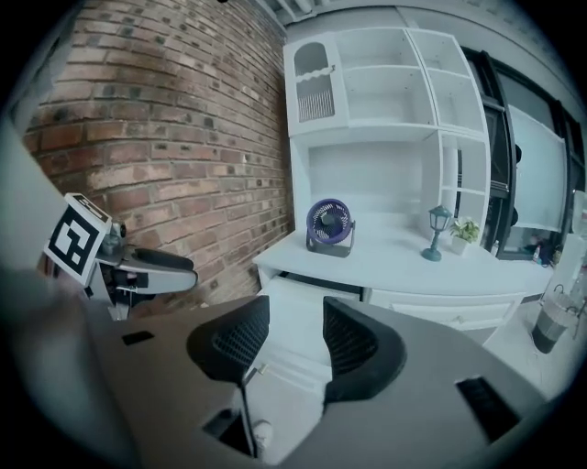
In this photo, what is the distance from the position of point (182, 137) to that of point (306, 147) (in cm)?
70.0

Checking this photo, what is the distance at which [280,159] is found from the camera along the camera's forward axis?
813mm

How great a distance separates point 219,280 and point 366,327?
56.9 cm

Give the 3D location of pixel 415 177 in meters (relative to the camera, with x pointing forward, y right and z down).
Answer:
(0.658, 0.739, -0.326)

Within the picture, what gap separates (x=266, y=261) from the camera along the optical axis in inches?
18.17

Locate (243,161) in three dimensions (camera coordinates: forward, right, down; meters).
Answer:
(0.554, -0.226, -0.303)

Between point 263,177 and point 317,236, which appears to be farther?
point 263,177

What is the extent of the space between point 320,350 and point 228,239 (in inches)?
19.84

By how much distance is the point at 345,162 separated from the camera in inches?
32.49

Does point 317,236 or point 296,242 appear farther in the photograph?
point 296,242

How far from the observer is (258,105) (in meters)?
0.565

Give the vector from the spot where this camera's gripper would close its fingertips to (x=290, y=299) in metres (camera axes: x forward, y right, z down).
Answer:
(0.427, -0.012, 0.233)

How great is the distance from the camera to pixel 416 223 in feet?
2.165

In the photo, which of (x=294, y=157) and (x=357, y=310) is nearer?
(x=357, y=310)

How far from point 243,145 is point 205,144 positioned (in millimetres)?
191

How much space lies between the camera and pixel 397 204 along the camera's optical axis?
760mm

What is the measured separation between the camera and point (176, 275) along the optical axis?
13.3 centimetres

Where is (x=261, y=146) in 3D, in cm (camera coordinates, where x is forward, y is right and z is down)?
(64.5, -17.1, -43.8)

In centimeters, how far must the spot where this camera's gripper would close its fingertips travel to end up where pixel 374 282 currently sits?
31.1

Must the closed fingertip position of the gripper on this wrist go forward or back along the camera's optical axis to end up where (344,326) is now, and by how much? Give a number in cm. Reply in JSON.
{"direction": "back", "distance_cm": 3.8}

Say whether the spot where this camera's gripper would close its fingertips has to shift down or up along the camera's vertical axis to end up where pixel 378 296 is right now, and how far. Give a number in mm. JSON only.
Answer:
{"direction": "down", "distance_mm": 121}

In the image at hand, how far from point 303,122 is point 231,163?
0.398 m

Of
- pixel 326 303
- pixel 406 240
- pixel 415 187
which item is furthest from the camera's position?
pixel 415 187

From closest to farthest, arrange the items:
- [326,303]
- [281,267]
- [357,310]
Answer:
[357,310], [326,303], [281,267]

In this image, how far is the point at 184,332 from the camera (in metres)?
0.043

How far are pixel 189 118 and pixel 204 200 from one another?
28.0 centimetres

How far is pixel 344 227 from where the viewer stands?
0.432 meters
